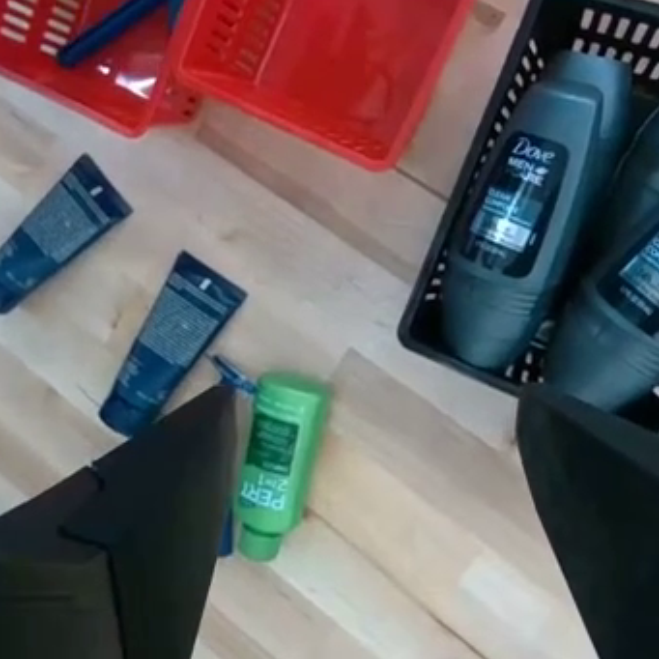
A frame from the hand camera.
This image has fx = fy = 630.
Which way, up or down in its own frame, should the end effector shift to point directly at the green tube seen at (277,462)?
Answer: down
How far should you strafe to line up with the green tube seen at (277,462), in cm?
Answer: left by 3.8 cm
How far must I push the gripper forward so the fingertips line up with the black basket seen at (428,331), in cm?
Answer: 15.1 cm
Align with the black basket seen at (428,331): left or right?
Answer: right
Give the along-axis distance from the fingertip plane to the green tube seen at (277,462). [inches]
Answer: 6.9 in
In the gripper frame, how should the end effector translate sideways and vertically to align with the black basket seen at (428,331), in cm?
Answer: right by 3.0 cm and down by 4.6 cm
